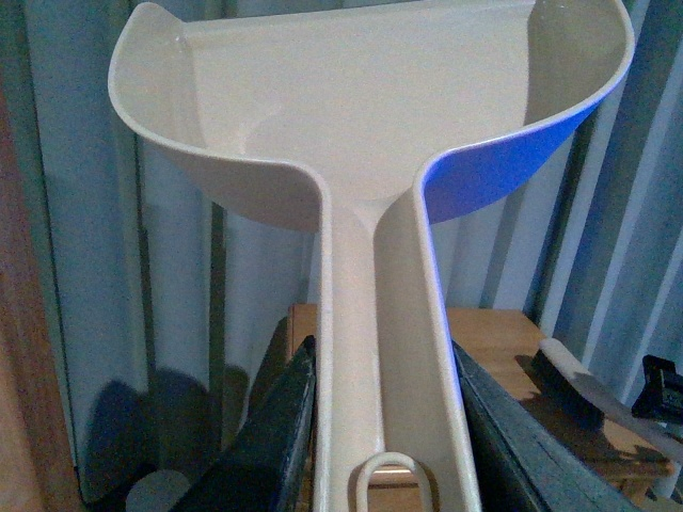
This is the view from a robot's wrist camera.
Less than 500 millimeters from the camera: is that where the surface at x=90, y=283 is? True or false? false
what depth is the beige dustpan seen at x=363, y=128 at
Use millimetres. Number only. 214
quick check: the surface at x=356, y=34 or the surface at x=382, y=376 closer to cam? surface at x=382, y=376
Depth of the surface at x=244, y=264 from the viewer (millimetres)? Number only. 787
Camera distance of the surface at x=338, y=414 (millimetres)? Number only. 85
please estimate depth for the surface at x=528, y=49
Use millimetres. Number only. 217
